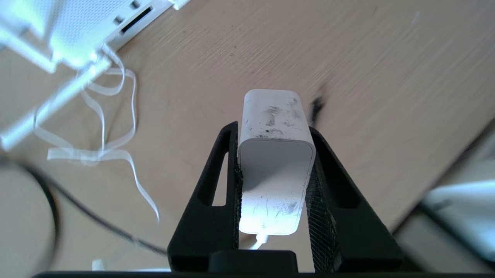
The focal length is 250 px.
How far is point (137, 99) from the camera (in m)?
0.360
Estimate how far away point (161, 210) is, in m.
0.340
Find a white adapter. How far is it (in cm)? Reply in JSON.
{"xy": [277, 151], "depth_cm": 9.5}
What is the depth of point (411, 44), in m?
0.371
